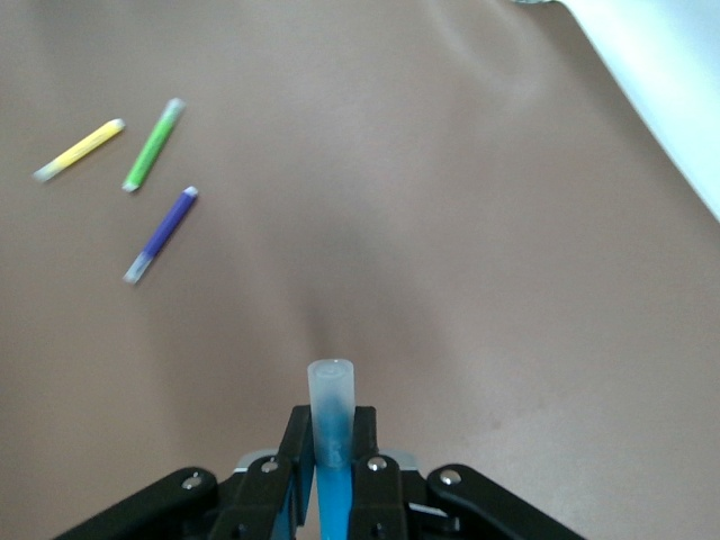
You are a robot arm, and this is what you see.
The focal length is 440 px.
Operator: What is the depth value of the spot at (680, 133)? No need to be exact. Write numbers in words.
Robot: Four hundred forty-eight millimetres.
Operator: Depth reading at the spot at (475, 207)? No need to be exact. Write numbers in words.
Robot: Four hundred seventy millimetres.
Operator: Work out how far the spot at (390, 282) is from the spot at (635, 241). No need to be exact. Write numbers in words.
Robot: Two hundred forty-eight millimetres.
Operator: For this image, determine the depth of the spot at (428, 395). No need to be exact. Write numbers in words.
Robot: Four hundred thirty-three millimetres.
